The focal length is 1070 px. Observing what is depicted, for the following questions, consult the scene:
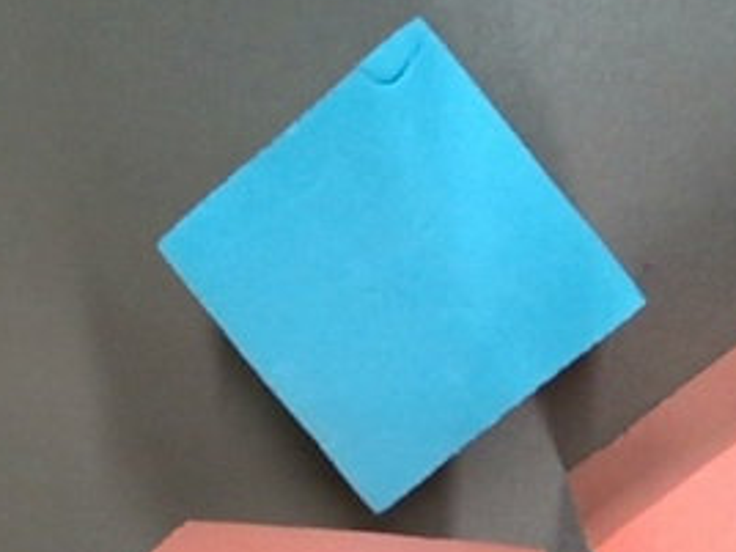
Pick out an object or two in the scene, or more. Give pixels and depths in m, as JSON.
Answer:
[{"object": "light blue block", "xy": [402, 265], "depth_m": 0.179}]

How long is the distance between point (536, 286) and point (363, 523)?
0.295 feet

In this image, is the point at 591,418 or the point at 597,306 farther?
the point at 591,418

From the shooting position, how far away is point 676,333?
0.767 feet

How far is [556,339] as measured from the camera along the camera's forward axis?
17.7 cm

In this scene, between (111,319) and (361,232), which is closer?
(361,232)

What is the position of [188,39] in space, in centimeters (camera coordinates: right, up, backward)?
(-4.0, 5.2, -24.3)

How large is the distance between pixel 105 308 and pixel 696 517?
0.140 m

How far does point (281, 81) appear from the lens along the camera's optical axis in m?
0.241

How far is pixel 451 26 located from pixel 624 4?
0.037 metres

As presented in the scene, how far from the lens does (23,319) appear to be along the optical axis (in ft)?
0.817

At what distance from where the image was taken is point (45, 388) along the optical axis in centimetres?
24.9

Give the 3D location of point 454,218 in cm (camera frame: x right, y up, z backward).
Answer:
(1.4, 0.9, -17.8)

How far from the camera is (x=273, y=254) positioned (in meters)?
0.181

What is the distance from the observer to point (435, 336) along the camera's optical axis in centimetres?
17.9

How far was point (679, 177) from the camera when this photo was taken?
0.764 feet

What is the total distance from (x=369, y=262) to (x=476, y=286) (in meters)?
0.018
